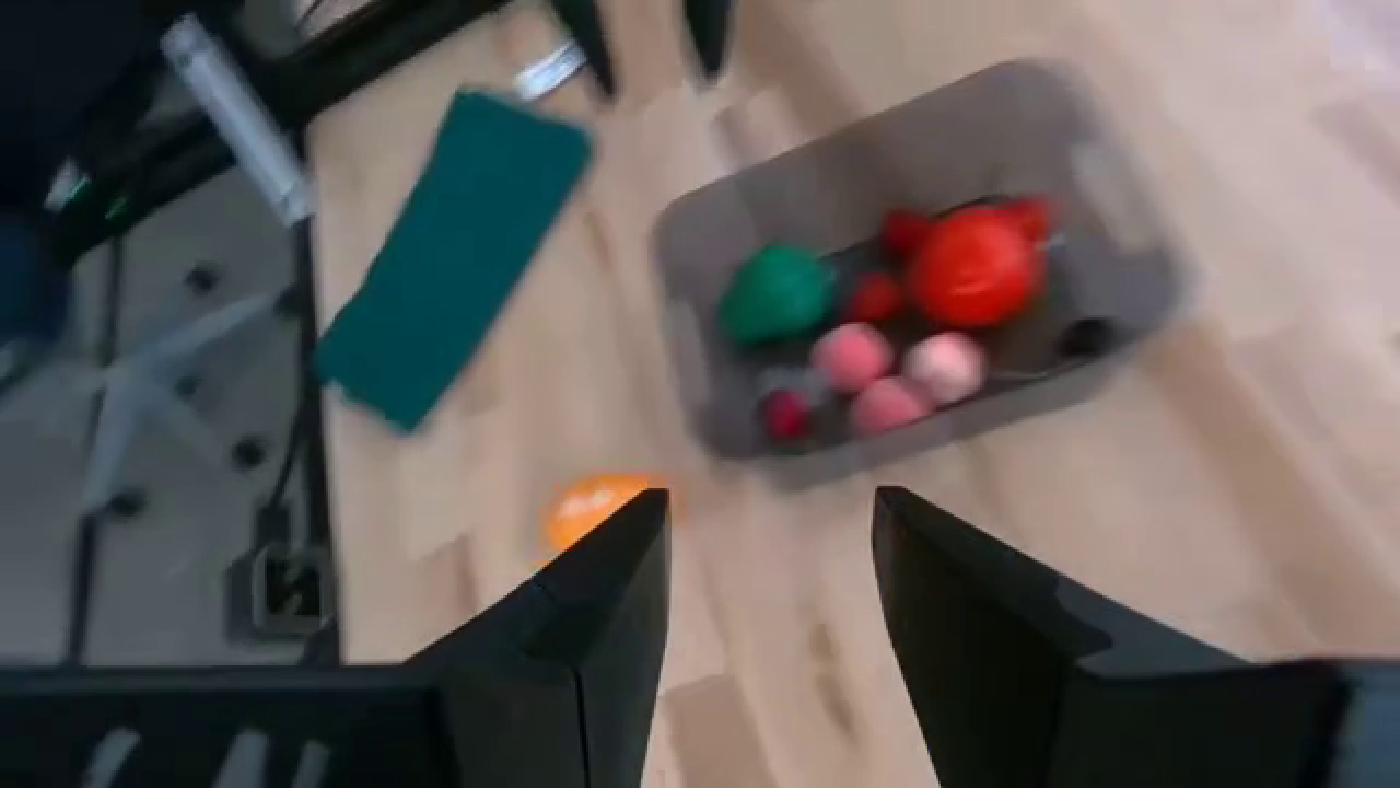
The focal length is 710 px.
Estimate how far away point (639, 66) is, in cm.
50.4
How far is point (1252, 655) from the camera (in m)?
0.274
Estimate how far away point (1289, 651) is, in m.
0.271
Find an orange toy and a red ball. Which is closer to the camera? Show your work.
Orange toy: pixel (600, 493), depth: about 35.5 cm
Red ball: pixel (974, 272), depth: about 32.1 cm
Depths: 32.1 < 35.5
Closer: red ball
